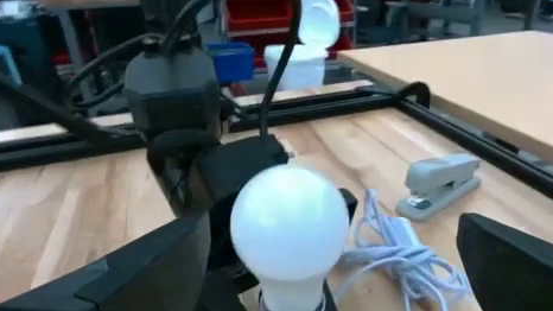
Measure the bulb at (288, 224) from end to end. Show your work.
Actual size ≈ 6.3 cm
Edges: (262, 289), (311, 171)
Size in the image = sqrt((311 - 262)^2 + (289 - 171)^2) = 128 px
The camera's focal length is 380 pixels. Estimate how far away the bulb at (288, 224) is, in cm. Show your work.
Depth = focal length * actual size / size in the image = 380 * 6.3 / 128 = 18.7 cm
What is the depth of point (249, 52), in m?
2.482
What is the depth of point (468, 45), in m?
1.062
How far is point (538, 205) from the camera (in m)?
0.402
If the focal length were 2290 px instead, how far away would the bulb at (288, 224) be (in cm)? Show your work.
Depth = focal length * actual size / size in the image = 2290 * 6.3 / 128 = 112.7 cm
